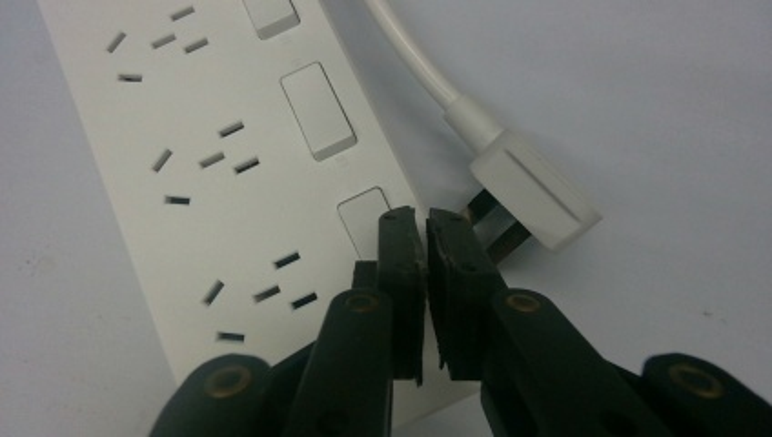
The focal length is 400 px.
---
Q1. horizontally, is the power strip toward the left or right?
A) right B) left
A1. B

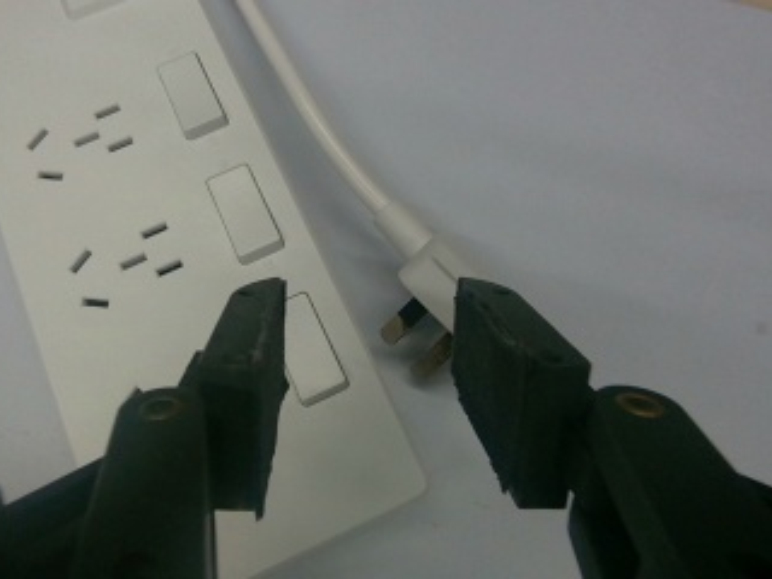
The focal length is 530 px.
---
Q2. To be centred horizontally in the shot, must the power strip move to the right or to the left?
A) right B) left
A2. A

